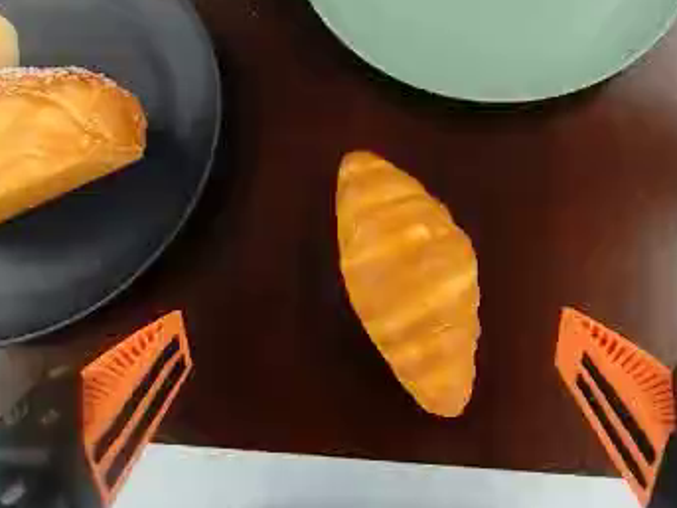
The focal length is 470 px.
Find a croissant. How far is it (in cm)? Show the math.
Pixel: (407, 261)
Edge pixels: (401, 171), (419, 403)
Apparent span = sqrt((419 - 401)^2 + (403 - 171)^2) = 233 px
Physical span: about 11.8 cm
Distance = focal length * physical span / apparent span = 470 * 11.8 / 233 = 23.8 cm
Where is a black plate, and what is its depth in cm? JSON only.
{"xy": [87, 4], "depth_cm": 30.6}
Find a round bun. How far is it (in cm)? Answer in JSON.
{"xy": [8, 139], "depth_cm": 22.8}
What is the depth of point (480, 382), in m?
0.257
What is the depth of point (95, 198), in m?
0.279
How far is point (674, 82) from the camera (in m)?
0.292
